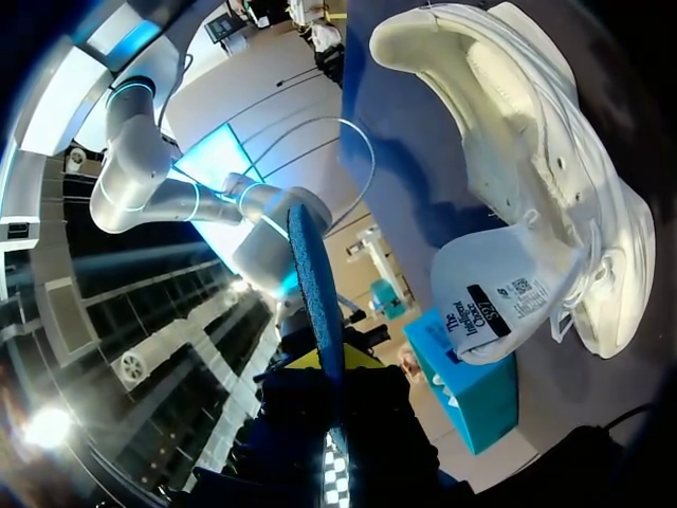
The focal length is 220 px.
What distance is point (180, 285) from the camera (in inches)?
175.76

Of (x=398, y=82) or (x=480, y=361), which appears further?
(x=398, y=82)

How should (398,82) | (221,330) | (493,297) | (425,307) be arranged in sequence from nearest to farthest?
(493,297) < (398,82) < (425,307) < (221,330)

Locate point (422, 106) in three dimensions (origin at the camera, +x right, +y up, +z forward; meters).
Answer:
(0.117, 0.208, 0.237)

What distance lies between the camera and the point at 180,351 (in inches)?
144.89

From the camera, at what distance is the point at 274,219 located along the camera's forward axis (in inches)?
13.02

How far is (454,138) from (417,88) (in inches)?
3.33

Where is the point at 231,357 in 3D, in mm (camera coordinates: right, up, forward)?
(-2725, -2524, 4914)

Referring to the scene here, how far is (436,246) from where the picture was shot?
464 mm

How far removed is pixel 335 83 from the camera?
178.7 centimetres

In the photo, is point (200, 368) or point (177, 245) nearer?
point (200, 368)

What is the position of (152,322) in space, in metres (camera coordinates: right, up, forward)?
(-3.878, -1.329, 3.389)

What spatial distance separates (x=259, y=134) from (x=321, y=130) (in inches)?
24.08

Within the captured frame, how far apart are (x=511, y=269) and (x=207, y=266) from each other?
6321mm

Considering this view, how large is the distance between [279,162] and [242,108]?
775mm

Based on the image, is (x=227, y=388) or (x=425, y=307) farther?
(x=227, y=388)

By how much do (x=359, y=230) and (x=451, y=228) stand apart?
1.874 meters

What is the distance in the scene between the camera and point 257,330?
20.357ft

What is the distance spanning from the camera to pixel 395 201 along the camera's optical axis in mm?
574

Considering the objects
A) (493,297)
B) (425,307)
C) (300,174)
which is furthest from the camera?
(300,174)

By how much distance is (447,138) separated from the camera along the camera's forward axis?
23.5cm

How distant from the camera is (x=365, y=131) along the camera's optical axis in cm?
47.0

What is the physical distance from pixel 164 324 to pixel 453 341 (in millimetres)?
5345
